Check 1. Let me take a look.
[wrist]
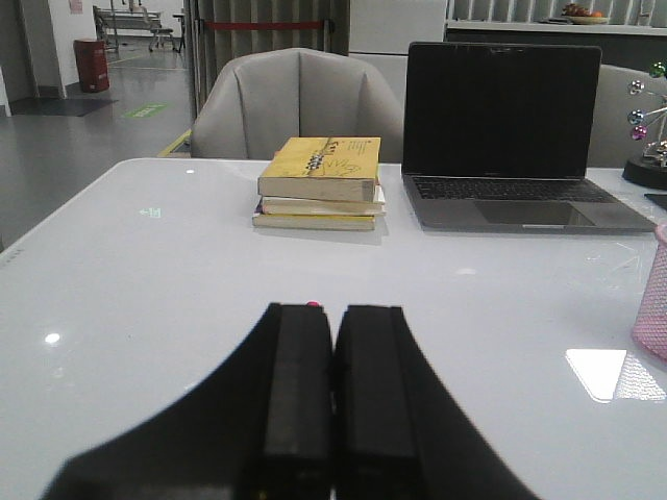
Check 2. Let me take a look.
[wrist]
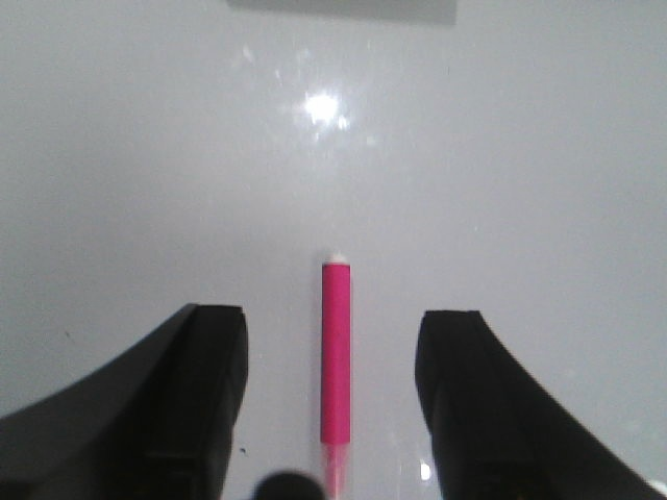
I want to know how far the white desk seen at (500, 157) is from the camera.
~0.299 m

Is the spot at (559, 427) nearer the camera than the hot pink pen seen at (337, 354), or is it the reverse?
the spot at (559, 427)

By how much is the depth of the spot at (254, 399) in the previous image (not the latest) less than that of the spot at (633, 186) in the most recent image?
0.210 m

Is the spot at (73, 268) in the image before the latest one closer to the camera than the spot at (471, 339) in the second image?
nope

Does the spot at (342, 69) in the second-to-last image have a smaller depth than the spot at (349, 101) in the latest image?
nope

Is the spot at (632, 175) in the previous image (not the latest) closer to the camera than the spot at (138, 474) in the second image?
nope

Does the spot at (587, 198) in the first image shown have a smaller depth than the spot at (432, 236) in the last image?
nope

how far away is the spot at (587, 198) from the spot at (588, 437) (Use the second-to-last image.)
~0.487 m

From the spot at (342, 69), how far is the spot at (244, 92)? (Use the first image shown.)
~0.227 m

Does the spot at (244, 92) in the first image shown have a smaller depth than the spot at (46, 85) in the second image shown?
nope

